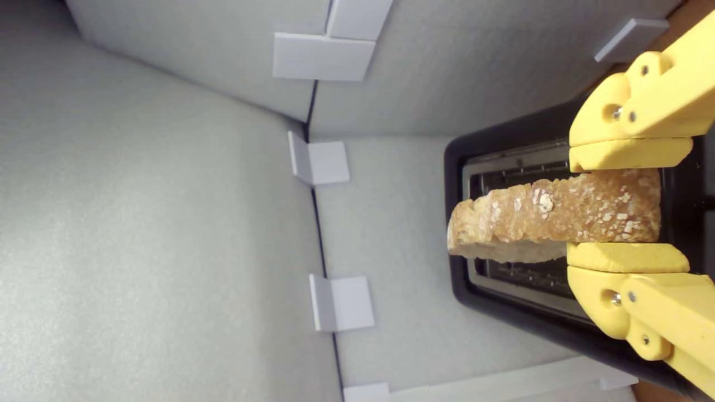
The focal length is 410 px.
As far as I can tell, the surface at (17, 113) is 38 centimeters from the camera.
The surface at (74, 377) and the surface at (61, 58) differ in depth, and the closer of them is the surface at (74, 377).
For the surface at (190, 30) versus the surface at (288, 154), the deeper object is the surface at (288, 154).
The surface at (520, 68) is at a depth of 58 centimeters.
The distance from the camera to the surface at (56, 109) is 40 centimeters.
A string stretched from the surface at (74, 377) to the surface at (288, 154) would measure 39 centimeters.
Between the surface at (17, 113) and the surface at (61, 58), the distance is 9 centimeters.
